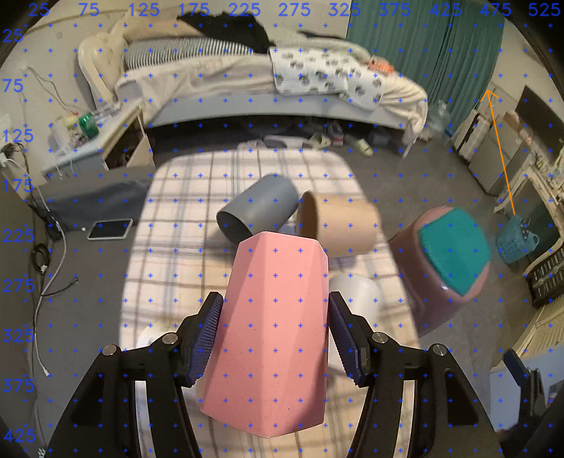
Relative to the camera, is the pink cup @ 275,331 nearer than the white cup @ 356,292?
Yes.
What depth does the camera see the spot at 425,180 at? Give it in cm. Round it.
132cm.
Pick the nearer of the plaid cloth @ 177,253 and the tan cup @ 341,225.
The tan cup.
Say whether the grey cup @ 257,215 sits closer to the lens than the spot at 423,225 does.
Yes.
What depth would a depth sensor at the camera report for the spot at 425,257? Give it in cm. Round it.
37cm.
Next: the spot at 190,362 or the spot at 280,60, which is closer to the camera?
The spot at 190,362.
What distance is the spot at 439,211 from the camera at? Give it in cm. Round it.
44cm.
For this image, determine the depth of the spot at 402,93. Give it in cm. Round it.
95cm.
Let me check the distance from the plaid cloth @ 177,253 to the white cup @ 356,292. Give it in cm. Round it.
24cm.
